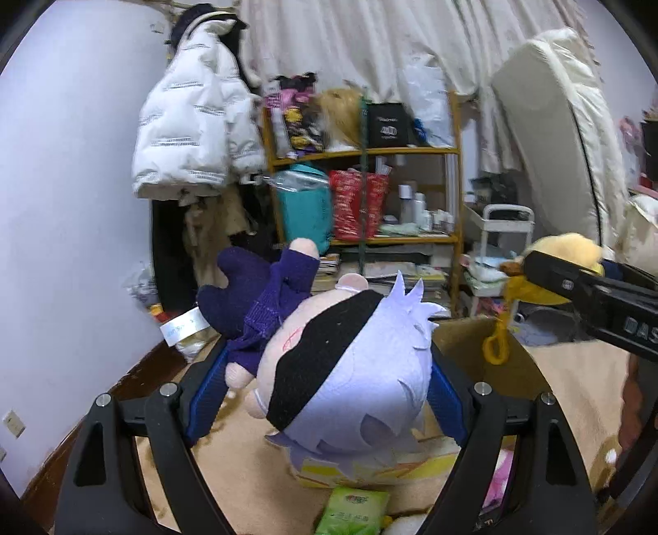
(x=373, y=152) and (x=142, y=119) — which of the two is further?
(x=373, y=152)

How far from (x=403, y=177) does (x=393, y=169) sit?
5.6cm

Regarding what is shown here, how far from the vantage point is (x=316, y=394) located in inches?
2.75

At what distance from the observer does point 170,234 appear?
786 mm

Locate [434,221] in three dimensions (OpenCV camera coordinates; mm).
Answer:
(432, -189, 936)

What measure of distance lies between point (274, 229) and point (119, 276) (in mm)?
724

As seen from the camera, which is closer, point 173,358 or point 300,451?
point 300,451

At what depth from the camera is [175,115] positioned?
52.1 centimetres

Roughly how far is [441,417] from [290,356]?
57 millimetres

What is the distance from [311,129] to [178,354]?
1200 mm

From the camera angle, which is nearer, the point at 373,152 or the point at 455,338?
the point at 455,338

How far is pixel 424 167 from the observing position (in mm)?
1017

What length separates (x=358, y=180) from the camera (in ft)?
2.731

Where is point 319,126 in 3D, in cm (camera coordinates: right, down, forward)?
(-2.3, -54.8, 87.4)

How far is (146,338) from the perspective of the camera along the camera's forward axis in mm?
927

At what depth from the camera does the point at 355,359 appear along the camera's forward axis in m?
0.074

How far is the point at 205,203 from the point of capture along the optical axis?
829mm
